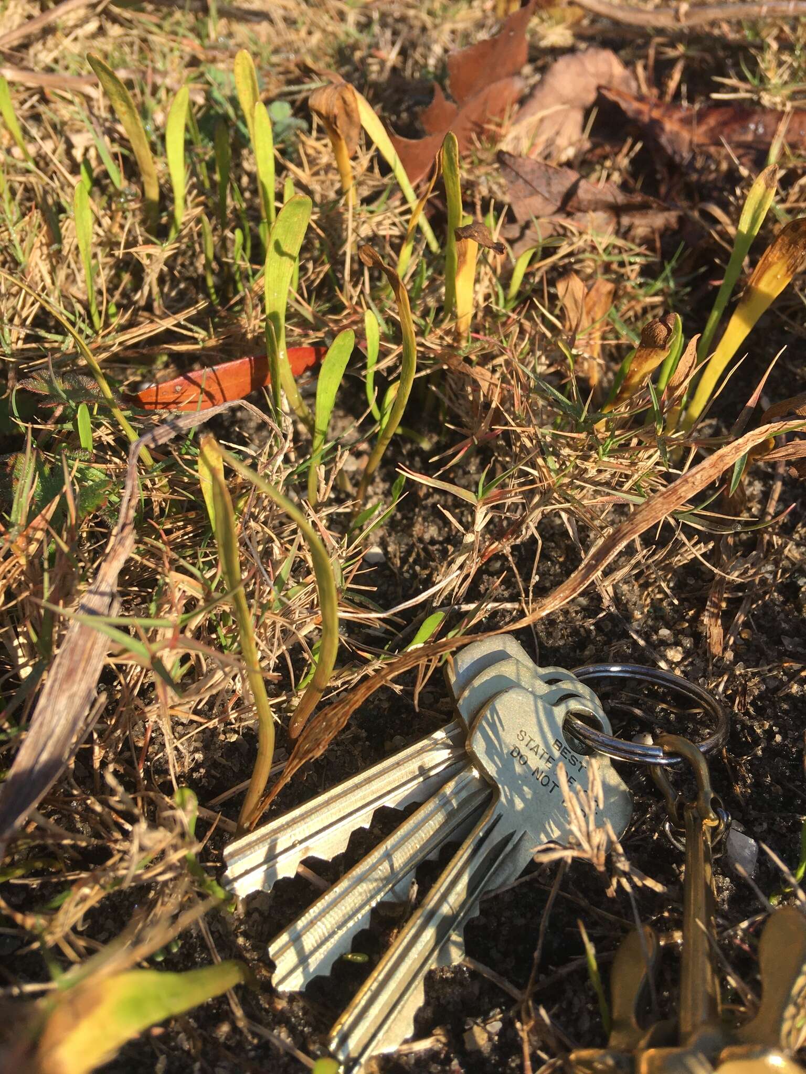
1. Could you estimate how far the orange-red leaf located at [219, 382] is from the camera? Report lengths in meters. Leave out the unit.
0.177
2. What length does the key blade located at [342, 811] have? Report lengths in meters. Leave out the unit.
0.033
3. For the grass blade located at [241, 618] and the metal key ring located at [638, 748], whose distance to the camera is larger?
metal key ring
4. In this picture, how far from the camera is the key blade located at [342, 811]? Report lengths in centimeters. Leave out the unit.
14.8
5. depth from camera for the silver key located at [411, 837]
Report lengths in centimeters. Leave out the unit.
14.9
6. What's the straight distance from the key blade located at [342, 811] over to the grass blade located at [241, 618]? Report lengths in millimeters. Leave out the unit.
31
